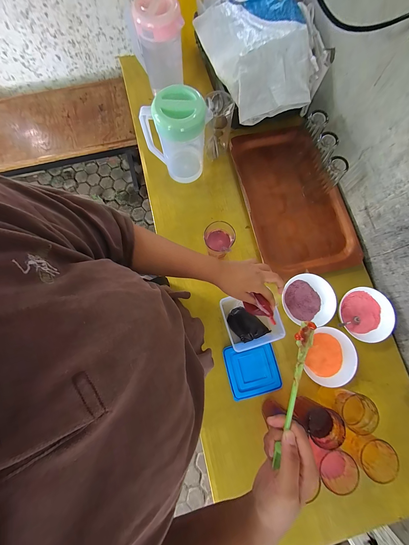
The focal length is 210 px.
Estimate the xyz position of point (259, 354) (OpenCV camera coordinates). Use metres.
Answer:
(0.150, 0.224, 0.586)

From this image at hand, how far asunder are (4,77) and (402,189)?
175.4 centimetres

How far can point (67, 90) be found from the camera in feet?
3.512

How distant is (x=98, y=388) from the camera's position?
6.37 inches

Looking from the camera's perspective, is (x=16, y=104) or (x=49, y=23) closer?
(x=49, y=23)

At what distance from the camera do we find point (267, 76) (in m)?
0.605

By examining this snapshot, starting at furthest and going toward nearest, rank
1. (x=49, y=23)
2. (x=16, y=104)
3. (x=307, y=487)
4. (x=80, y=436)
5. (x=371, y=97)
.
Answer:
(x=16, y=104) > (x=49, y=23) > (x=371, y=97) > (x=307, y=487) > (x=80, y=436)

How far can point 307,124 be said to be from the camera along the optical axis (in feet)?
2.063

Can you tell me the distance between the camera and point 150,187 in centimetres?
69.1

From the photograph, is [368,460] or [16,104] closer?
[368,460]

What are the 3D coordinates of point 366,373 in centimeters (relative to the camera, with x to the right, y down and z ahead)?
(45.2, 28.2, 59.8)

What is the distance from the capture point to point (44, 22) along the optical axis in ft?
3.033

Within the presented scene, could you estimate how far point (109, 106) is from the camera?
42.29 inches

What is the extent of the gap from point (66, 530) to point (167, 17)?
3.067ft

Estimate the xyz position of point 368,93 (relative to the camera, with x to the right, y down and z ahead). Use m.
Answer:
(0.407, -0.445, 0.532)

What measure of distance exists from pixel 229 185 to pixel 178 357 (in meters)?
0.610

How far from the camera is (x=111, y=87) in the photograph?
3.538 feet

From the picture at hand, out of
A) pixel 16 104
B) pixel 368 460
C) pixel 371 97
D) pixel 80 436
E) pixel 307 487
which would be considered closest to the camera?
pixel 80 436

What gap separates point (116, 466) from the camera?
0.534 feet

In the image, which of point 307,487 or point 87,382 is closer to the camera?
point 87,382

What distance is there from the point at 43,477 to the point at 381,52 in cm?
85.5

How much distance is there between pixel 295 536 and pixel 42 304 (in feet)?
2.497

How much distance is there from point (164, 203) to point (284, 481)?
26.62 inches
